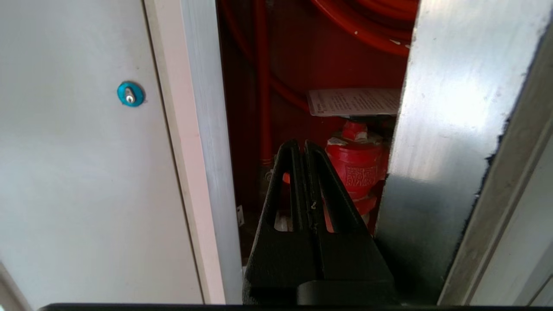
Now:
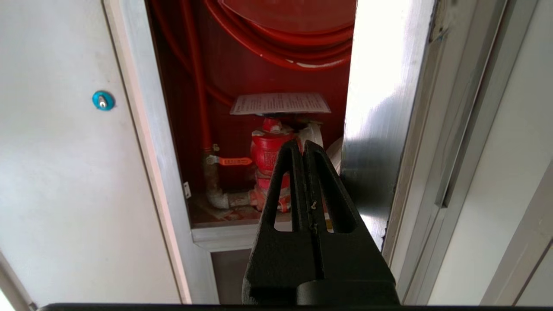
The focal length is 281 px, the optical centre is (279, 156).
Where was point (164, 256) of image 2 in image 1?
[193, 281]
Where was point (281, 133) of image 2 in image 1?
[369, 142]
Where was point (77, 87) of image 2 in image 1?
[99, 76]
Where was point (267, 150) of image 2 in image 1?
[350, 165]
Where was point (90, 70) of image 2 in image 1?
[116, 54]
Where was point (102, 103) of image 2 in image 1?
[129, 98]
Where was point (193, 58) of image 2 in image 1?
[259, 36]
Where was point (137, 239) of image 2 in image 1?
[163, 261]
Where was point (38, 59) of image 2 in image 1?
[50, 38]
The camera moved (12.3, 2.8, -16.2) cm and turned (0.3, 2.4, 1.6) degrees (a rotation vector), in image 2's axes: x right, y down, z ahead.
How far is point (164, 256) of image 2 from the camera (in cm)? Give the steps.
In image 1: (193, 281)
Lens distortion: small
With the camera's turn undone = (193, 281) rotated by (-0.3, -2.4, -1.6) degrees = (183, 287)
Parallax in y = 287 - 256 = 31 px
Pixels from centre = 287 - 156 = 131 px
Depth = (focal length · move down - pixels from centre · move ahead) / parallax = (281 · 2.8 - 131 · (-16.2)) / 31 = (786.8 - (-2122.2)) / 31 = 2909 / 31 = 93.8 cm
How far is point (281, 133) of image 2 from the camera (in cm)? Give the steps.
In image 1: (369, 142)
Lens distortion: small
With the camera's turn undone = (369, 142) rotated by (-0.3, -2.4, -1.6) degrees = (356, 141)
Parallax in x = 356 - 281 = 75 px
Pixels from centre = 356 - 279 = 77 px
Depth = (focal length · move right - pixels from centre · move ahead) / parallax = (281 · 12.3 - 77 · (-16.2)) / 75 = (3456.3 - (-1247.4)) / 75 = 4703.7 / 75 = 62.7 cm
